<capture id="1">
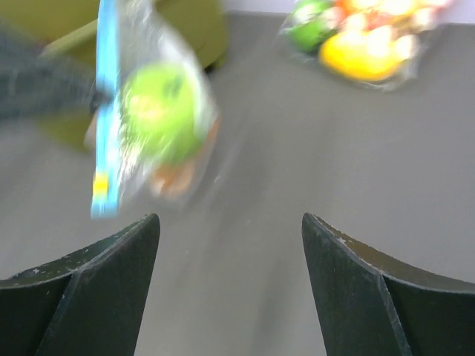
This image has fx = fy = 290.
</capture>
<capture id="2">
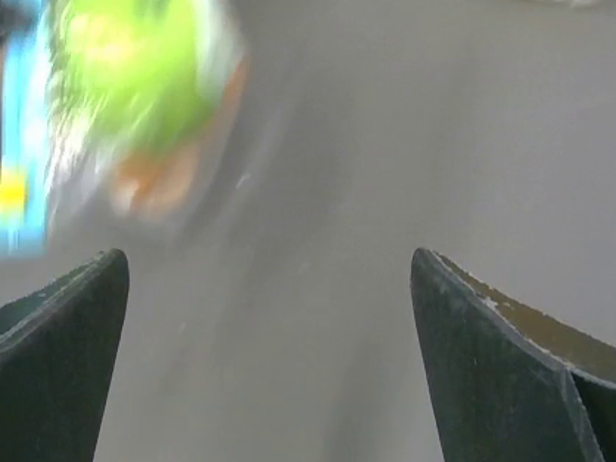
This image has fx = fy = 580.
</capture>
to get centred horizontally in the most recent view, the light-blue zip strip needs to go right.
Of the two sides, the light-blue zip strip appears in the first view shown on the left.
